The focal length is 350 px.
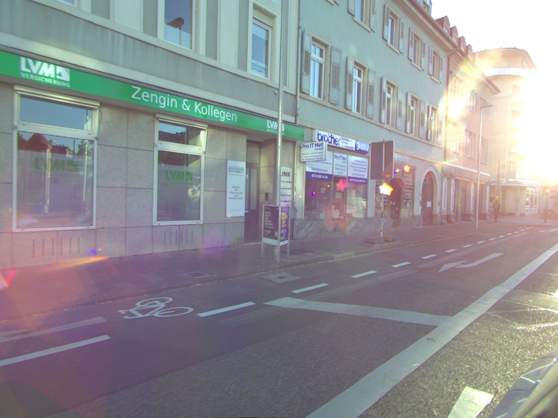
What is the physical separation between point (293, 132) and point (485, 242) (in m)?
9.27

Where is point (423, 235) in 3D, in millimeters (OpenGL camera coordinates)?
(6025, -1064, -15010)

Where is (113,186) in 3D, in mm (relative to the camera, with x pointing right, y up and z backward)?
(-3628, 477, -7308)

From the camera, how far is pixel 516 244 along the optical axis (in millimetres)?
13989

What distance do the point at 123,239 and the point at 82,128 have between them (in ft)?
7.97

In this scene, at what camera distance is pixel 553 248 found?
1250 centimetres

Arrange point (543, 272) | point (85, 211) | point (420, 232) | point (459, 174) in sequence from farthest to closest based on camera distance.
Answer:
point (459, 174)
point (420, 232)
point (543, 272)
point (85, 211)

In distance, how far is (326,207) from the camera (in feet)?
52.6

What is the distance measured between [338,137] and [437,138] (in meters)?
11.5

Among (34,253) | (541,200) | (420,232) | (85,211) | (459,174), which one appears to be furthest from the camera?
(541,200)

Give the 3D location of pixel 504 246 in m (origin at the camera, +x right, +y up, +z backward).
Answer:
(8.09, -1.31, -13.14)

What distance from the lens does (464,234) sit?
16728 millimetres

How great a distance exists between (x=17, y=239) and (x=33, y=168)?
4.32ft

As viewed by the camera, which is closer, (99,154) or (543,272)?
(99,154)

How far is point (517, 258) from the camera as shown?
33.5 ft

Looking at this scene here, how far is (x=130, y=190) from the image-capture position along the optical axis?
7627 mm

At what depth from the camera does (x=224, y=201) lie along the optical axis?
9.68 m

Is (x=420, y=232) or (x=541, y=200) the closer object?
(x=420, y=232)

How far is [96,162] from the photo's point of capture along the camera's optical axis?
708 cm

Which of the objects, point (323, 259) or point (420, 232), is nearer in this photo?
point (323, 259)

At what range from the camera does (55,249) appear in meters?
6.52

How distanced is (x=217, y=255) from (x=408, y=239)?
804cm

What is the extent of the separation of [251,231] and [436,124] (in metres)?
16.2
